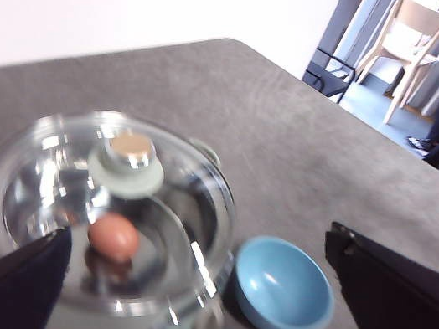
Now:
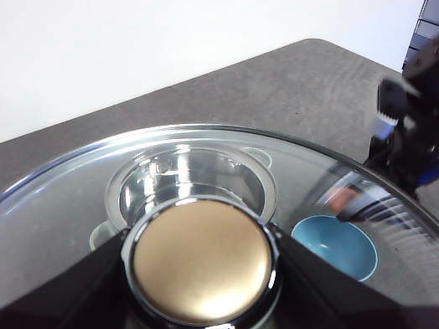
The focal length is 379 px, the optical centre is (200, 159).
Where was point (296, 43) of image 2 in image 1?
[216, 39]
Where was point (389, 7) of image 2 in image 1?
[300, 25]
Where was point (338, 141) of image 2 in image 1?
[264, 151]
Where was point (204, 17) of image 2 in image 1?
out of view
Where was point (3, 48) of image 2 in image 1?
out of view
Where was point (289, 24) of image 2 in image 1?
[214, 18]
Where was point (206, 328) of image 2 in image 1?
moved
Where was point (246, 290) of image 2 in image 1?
moved
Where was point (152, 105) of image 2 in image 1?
[49, 76]
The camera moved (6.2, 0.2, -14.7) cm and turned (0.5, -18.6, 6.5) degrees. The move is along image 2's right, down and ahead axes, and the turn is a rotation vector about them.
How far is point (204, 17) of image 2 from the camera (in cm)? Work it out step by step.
In image 1: out of view, so can't triangulate
Depth by eye ≈ 95.3 cm
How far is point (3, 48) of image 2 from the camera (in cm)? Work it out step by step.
In image 1: out of view, so can't triangulate
Depth by eye ≈ 73.0 cm
